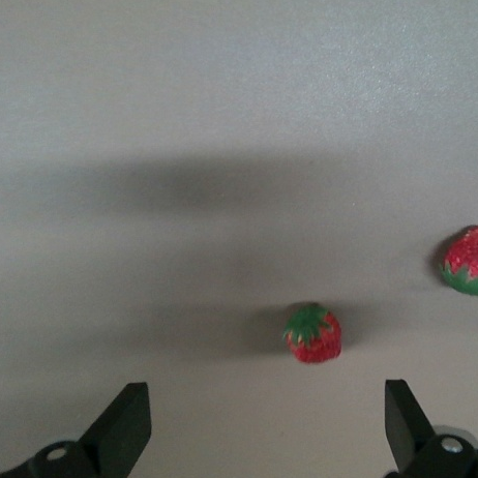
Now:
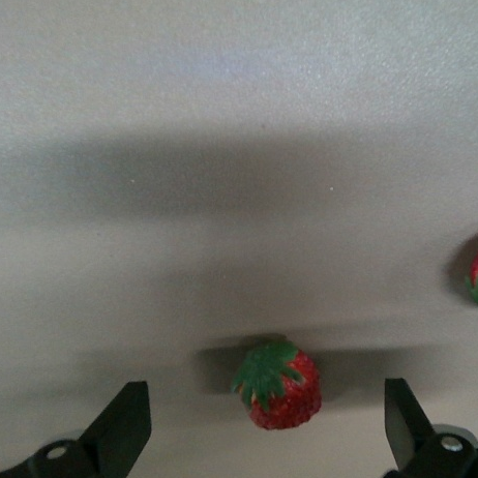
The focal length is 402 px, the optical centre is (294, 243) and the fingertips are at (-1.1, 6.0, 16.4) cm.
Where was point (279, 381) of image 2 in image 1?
[317, 329]
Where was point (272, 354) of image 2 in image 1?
[311, 312]
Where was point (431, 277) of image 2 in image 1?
[417, 264]
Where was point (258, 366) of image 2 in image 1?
[302, 319]
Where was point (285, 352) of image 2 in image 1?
[319, 311]
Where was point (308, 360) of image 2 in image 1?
[334, 318]
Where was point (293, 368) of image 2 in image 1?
[325, 322]
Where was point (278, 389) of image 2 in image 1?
[316, 334]
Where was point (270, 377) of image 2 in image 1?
[311, 326]
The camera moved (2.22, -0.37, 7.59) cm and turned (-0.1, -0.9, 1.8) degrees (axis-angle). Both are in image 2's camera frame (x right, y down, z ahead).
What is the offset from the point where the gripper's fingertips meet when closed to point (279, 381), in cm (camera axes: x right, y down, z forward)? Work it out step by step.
Same point in image 1: (317, 329)
Lens distortion: small
Without the rotation = (317, 329) rotated by (0.1, 0.9, -1.8) degrees = (326, 327)
Shift in y = 327 - 381 = -54 px
Pixels from centre = 327 - 243 = 84 px
Depth = (focal length * move down - pixels from centre * move ahead) / shift = (402 * (-0.37) - 84 * 7.59) / (-54) = (-148.74 - 637.56) / (-54) = -786.3 / (-54) = 14.6 cm
Right of the camera = (x - centre x) * depth / focal length = (279 - 294) * 14.6 / 402 = -0.5 cm
Down from the camera = (y - centre y) * depth / focal length = (381 - 243) * 14.6 / 402 = 5.0 cm
Offset = (right, down, depth) - fingertips = (-0.5, 5.0, 14.6) - (-1.1, 6.0, 16.4) = (0.6, -1.0, -1.8) cm
Between the fingers? maybe
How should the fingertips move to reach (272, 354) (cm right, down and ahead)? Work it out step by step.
Same point in image 1: (311, 312)
Lens distortion: small
Without the rotation = (311, 312) rotated by (0.1, 0.9, -1.8) degrees = (319, 311)
Shift in x = 319 - 272 = 47 px
Pixels from centre = 319 - 294 = 25 px
Depth = (focal length * move right - pixels from centre * move ahead) / shift = (402 * 2.22 - 25 * 7.59) / 47 = (892.44 - 189.75) / 47 = 702.69 / 47 = 15.0 cm
Right of the camera = (x - centre x) * depth / focal length = (272 - 294) * 15.0 / 402 = -0.8 cm
Down from the camera = (y - centre y) * depth / focal length = (354 - 243) * 15.0 / 402 = 4.1 cm
Offset = (right, down, depth) - fingertips = (-0.8, 4.1, 15.0) - (-1.1, 6.0, 16.4) = (0.3, -1.9, -1.4) cm
Between the fingers? no
